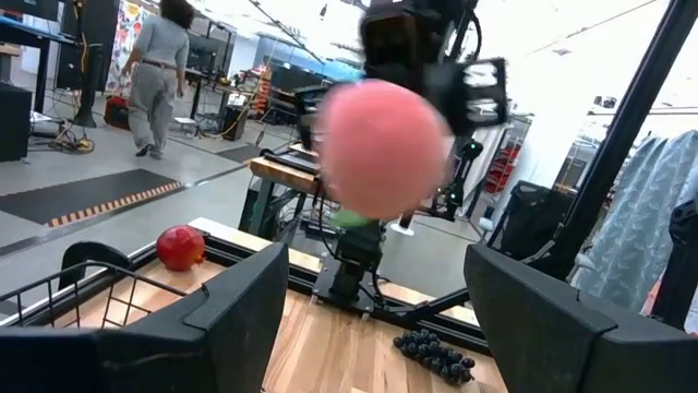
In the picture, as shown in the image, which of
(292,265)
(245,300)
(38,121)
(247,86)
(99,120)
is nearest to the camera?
(245,300)

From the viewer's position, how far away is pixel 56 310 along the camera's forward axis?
469 millimetres

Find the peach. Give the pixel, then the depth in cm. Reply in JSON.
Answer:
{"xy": [382, 143], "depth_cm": 17.5}

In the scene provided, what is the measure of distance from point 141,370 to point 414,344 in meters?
0.66

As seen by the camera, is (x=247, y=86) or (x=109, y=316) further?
(x=247, y=86)

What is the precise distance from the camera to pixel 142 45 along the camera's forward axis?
3383 mm

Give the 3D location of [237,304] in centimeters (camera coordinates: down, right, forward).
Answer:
(2.0, -2.2, 6.8)

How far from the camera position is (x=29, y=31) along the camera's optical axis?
3238 mm

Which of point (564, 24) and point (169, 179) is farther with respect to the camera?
point (564, 24)

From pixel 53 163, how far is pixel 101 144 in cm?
92.2

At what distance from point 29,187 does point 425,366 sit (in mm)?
3138

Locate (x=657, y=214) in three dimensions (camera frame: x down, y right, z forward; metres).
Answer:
(0.108, 2.157, 2.459)

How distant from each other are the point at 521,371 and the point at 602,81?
18.620 feet

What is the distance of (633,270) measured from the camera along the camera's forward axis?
8.172 feet

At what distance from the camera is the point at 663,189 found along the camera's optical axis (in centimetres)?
247.0

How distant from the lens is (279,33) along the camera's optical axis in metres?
5.21

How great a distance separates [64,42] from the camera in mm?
3477

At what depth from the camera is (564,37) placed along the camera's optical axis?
468.8 cm
